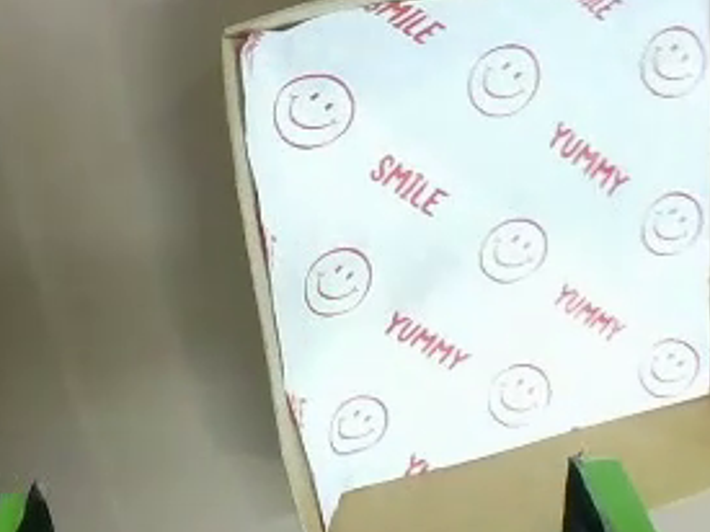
Let me know the depth of the empty box located at (515, 246). Use cm. No need to be exact. Format: JSON -> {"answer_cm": 23}
How far does the spot at (685, 311) lie from the point of view of this shot, in cm? No need to be exact. Format: JSON -> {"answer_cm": 25}
Could you figure out which of the spot at (587, 264) and the spot at (280, 404) is farther away? Format: JSON -> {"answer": "spot at (587, 264)"}
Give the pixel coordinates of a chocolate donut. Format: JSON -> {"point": null}
